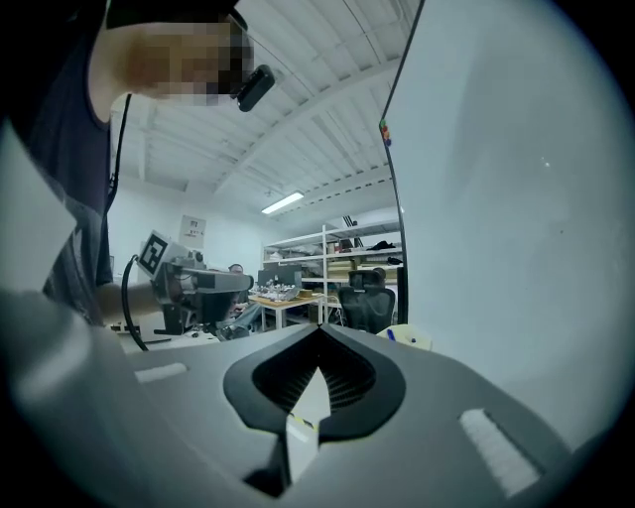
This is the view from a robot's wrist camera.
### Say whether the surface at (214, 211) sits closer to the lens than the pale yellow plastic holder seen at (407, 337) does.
No.

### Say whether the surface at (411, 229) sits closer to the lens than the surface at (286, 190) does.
Yes.

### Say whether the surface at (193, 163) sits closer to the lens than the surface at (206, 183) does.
Yes.

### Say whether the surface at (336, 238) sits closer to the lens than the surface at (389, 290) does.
No.

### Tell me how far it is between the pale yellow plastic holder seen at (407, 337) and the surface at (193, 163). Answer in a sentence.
It's about 319 centimeters.

